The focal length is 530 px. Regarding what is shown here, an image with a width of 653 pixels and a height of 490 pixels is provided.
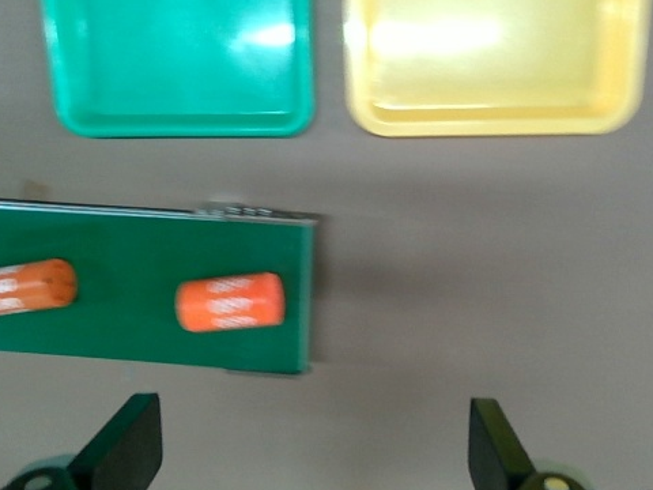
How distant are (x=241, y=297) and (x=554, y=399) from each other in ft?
1.189

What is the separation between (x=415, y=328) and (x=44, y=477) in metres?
0.483

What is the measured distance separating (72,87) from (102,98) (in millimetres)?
28

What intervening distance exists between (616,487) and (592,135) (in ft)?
1.333

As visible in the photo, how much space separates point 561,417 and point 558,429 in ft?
0.052

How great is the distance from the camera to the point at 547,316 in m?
0.551

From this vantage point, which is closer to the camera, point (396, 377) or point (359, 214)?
point (359, 214)

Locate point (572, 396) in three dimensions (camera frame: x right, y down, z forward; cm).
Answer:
(27.1, 16.7, 57.3)

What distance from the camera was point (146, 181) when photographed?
0.557m

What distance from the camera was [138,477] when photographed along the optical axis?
14.0 centimetres

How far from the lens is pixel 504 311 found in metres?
0.554

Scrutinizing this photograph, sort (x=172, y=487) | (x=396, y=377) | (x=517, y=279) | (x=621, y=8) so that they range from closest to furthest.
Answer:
(x=621, y=8) < (x=517, y=279) < (x=396, y=377) < (x=172, y=487)

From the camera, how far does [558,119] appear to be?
0.481m

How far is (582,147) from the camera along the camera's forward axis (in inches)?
19.72

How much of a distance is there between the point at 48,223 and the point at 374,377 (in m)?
0.367

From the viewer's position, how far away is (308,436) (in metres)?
0.619

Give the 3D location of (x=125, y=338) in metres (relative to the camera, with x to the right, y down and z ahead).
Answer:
(-0.196, 0.091, 0.531)

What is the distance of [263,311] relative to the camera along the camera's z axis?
0.487 metres

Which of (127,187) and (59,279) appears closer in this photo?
(59,279)

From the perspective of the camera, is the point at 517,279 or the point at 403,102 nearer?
the point at 403,102

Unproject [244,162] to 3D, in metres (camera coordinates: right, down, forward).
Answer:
(-0.084, -0.085, 0.541)

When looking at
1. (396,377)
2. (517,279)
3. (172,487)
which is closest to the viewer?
(517,279)

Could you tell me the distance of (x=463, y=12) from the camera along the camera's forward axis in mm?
480
